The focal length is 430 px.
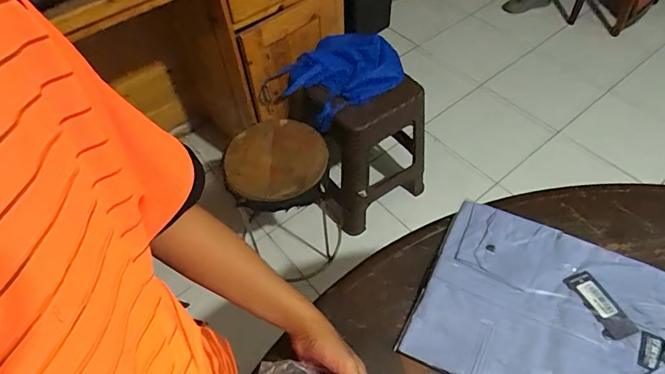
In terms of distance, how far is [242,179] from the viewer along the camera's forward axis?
116.9 cm

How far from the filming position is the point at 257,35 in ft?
3.81

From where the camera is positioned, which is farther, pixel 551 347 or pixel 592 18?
pixel 592 18

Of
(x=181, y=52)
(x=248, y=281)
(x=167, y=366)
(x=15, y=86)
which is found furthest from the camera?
(x=181, y=52)

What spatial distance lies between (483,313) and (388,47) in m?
0.90

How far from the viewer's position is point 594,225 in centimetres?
68.7

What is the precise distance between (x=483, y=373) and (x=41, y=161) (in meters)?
0.54

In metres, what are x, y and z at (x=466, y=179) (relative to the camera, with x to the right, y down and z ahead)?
(0.512, -0.027, 1.647)

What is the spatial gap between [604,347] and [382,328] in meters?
0.28

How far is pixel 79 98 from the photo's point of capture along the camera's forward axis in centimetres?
27.2

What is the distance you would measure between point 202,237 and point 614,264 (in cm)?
57.6

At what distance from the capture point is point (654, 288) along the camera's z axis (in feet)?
1.95

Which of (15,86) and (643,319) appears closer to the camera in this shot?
(15,86)

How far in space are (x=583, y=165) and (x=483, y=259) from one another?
1.37 meters

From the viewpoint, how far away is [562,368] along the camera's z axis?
54.4 centimetres

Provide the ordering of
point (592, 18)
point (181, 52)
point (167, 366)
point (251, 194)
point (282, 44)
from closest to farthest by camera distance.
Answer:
point (167, 366) < point (251, 194) < point (282, 44) < point (181, 52) < point (592, 18)

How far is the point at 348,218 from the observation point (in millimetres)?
1455

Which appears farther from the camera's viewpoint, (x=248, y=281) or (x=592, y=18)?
(x=592, y=18)

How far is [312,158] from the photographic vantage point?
45.72 inches

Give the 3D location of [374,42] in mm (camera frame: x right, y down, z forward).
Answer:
(121, -418, 1246)

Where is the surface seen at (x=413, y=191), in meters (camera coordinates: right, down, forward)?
(0.309, 0.018, 1.649)

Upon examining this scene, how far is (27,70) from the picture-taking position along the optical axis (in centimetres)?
24.4

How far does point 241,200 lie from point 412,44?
139.5cm
